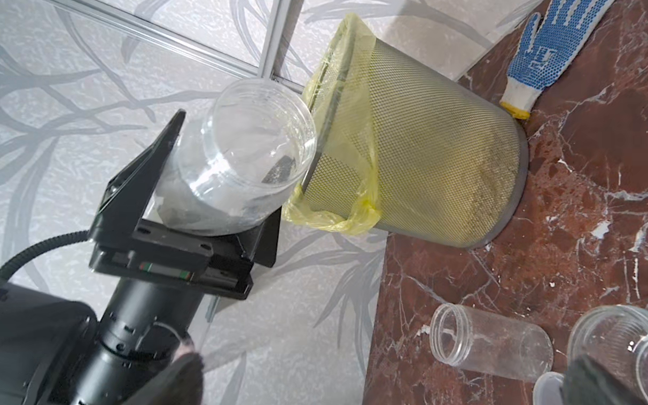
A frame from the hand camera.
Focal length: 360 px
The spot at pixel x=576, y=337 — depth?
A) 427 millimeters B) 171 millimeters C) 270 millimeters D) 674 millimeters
C
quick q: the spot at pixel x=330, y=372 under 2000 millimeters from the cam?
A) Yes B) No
A
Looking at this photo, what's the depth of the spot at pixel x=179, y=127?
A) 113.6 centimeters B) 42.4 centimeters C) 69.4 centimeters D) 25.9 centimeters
D
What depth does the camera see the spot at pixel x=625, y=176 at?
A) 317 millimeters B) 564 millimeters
A
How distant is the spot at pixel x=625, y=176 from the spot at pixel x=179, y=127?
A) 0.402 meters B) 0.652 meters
A
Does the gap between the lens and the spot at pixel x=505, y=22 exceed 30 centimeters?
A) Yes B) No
A
